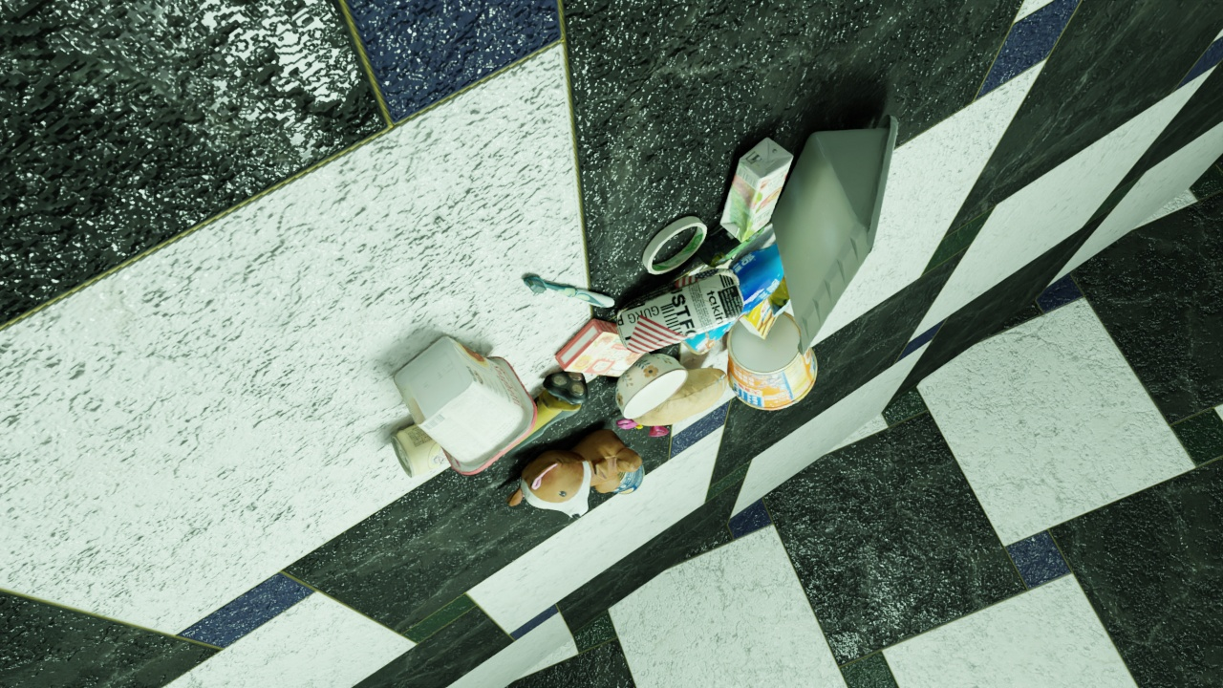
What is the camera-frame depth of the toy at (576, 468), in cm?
138.9
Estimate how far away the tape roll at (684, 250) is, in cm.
105.0
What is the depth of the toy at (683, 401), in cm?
143.5
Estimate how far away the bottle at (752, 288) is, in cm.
122.2
